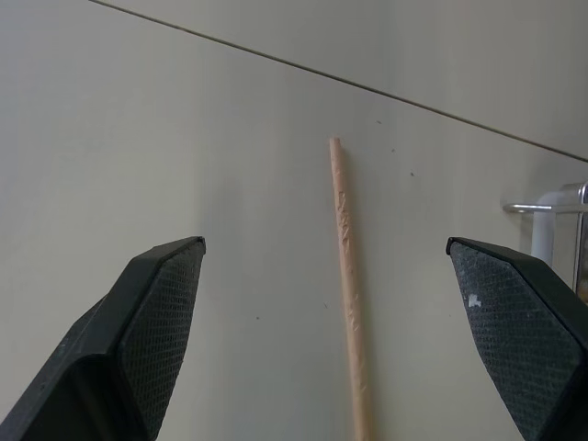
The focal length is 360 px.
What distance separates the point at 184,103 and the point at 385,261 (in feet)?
0.364

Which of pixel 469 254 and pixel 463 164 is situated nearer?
pixel 469 254

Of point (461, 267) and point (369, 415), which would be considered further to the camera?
point (369, 415)

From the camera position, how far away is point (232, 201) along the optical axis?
0.152 meters

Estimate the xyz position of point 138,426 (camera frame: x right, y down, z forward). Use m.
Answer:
(-0.027, 0.036, 0.063)

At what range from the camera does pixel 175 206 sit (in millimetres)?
146

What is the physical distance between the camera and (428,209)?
17.4cm

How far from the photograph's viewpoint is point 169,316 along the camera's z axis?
7.4cm

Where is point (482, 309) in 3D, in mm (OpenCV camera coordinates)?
(44, 21, 85)

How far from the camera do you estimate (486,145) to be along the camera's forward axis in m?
0.186

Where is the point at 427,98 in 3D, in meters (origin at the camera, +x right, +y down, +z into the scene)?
(0.066, -0.061, 0.179)

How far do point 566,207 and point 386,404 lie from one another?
0.121 m

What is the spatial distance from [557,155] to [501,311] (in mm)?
165

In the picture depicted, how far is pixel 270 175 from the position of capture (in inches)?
6.17

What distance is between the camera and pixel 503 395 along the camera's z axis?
7.6 cm

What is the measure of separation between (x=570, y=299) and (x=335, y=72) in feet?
0.447

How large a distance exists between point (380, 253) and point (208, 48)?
0.117 meters

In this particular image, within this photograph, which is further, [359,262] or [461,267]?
[359,262]

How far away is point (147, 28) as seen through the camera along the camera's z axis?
0.149 metres

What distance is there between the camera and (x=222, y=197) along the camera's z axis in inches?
5.94
